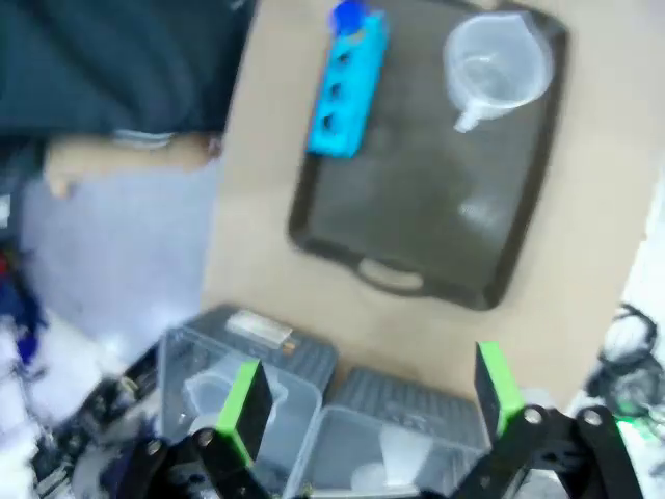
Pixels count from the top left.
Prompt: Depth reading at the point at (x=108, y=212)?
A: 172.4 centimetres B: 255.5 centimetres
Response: A

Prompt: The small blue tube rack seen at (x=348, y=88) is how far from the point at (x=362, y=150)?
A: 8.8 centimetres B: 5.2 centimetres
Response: A

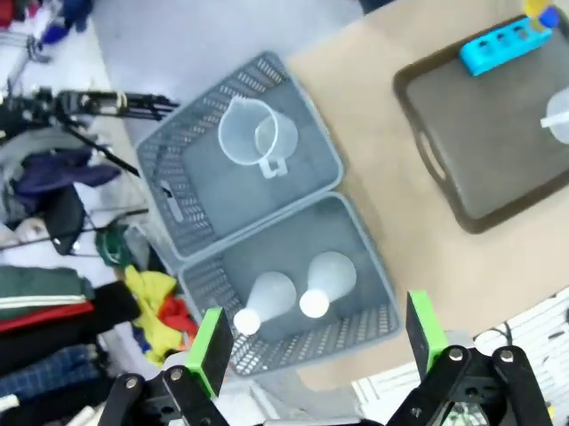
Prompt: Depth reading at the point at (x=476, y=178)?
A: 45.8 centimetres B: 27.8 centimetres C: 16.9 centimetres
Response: A

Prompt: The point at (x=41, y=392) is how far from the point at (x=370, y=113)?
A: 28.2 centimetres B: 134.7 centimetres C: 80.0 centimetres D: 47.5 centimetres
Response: B

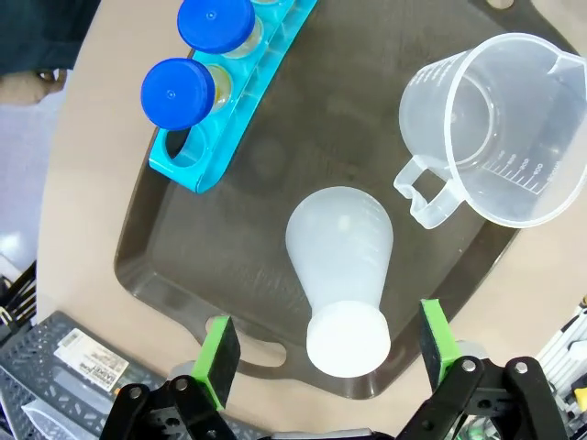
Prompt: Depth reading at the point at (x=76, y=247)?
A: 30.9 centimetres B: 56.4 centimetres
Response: A

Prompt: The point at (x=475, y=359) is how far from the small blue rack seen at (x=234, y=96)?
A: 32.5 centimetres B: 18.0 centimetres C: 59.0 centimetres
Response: B

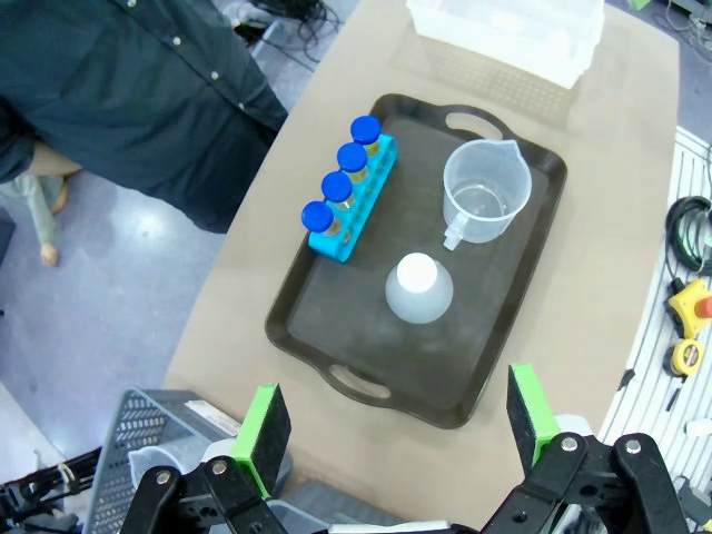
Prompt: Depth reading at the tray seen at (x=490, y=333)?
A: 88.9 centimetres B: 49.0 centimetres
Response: B

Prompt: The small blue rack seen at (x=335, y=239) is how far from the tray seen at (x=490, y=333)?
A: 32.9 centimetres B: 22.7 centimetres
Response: B

